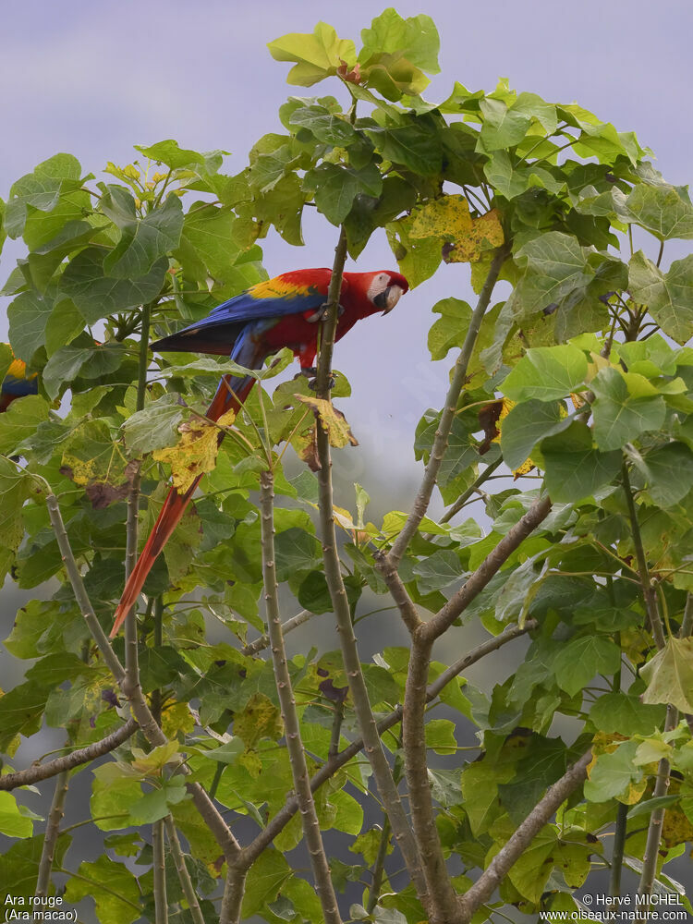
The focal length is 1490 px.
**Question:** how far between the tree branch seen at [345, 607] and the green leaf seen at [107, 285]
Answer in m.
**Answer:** approx. 0.68 metres

